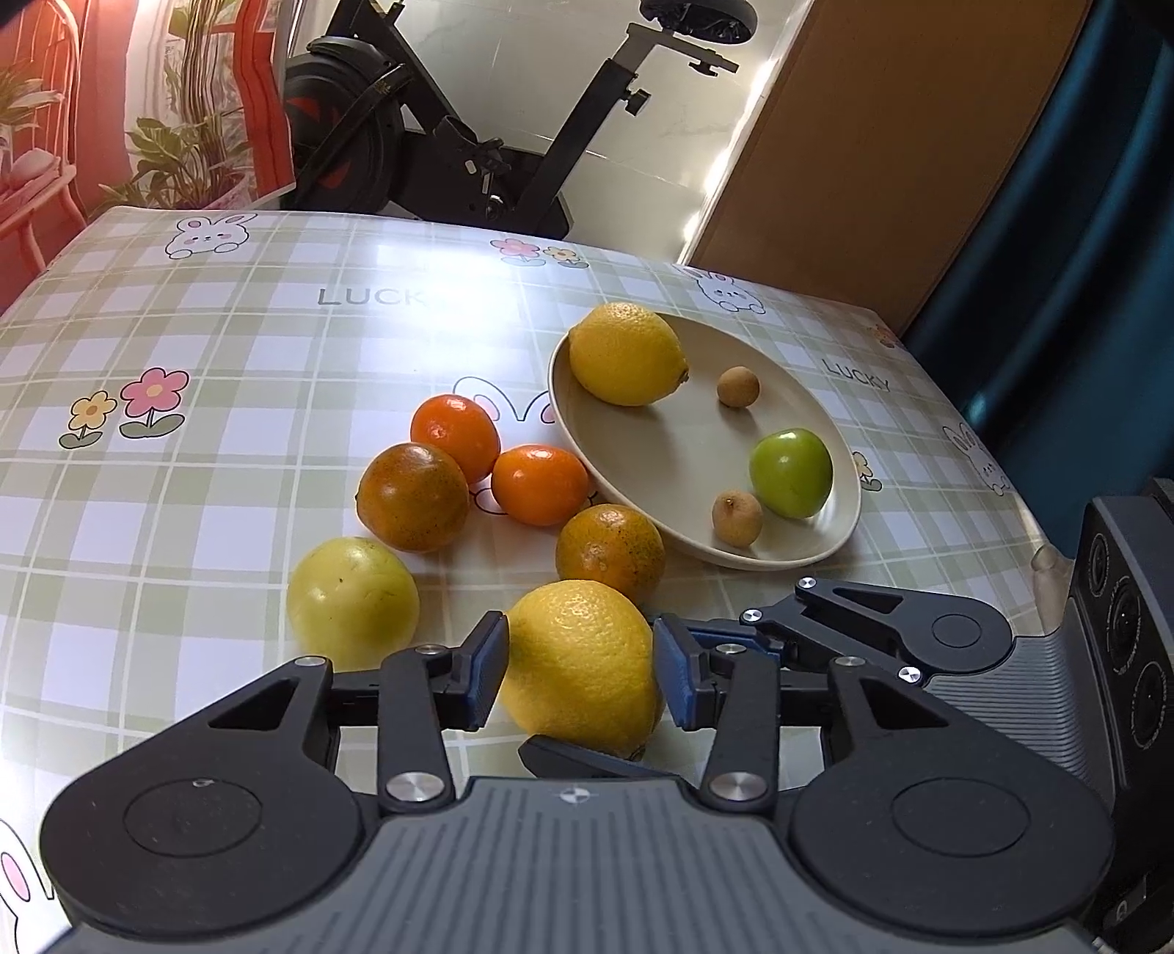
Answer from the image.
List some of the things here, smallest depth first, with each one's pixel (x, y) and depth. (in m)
- yellow lemon: [580, 671], 0.141 m
- yellow lemon: [352, 602], 0.154 m
- brownish orange fruit: [412, 497], 0.191 m
- yellow lemon: [617, 547], 0.201 m
- small orange tangerine: [536, 485], 0.222 m
- small orange tangerine: [455, 424], 0.225 m
- small brown longan: [737, 516], 0.250 m
- green lime: [791, 471], 0.264 m
- yellow lemon: [626, 354], 0.272 m
- beige plate: [668, 459], 0.291 m
- small brown longan: [737, 387], 0.327 m
- black exercise bike: [371, 128], 0.860 m

